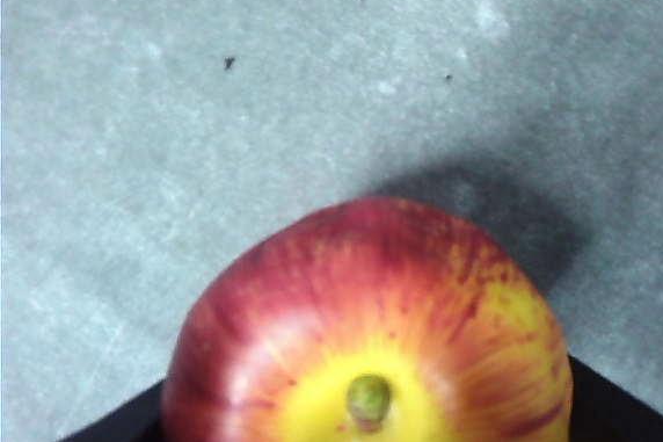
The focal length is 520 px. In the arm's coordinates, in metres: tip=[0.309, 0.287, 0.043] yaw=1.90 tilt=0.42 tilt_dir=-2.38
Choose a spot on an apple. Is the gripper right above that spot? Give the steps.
Apple: at (371, 374)
Where the gripper would land: (384, 357)
Error right in the image ≈ 0.006 m, ignoring height (the point only appears left of the landing spot because of the viewpoint)
Error up in the image ≈ 0.008 m, ignoring height (the point only appears below the landing spot because of the viewpoint)
Image right, in the arm's axes = (cos(yaw), sin(yaw)) = (cos(1.90), sin(1.90)) = (-0.323, 0.946)
Image up, in the arm's axes = (-sin(yaw), cos(yaw)) = (-0.946, -0.323)
Move = error right × image right + error up × image up = 0.006 × (-0.323, 0.946) + 0.008 × (-0.946, -0.323) = (-0.010, 0.003) m
New position = tip + move = (0.309, 0.287) + (-0.010, 0.003) = (0.299, 0.290) m
Distance to move = √((-0.010)² + 0.003²) = 0.010 m
Lined up (within 0.02 m)? 0.010 < 0.02, so yes
